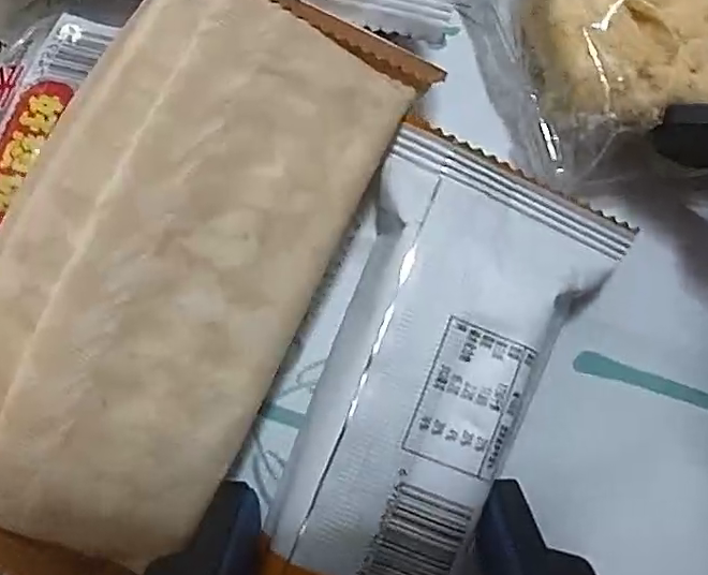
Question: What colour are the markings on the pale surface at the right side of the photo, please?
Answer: The marking there is teal.

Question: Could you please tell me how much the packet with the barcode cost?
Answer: I'm sorry, but I can't tell its price from the photo.

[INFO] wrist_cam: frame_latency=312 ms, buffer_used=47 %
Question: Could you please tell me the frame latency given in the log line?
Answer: The frame latency is 312 ms.

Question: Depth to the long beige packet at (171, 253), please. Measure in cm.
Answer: about 10.9 cm

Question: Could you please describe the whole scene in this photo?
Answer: Several packets, which look like packaged snacks, lie close together on a pale surface with teal markings. A long beige packet overlaps a silvery-white one with a barcode and a printed table, and a yellowish item in clear wrapping sits at the top right. Dark gripper fingers reach in from the bottom edge.

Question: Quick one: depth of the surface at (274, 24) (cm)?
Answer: about 11.3 cm

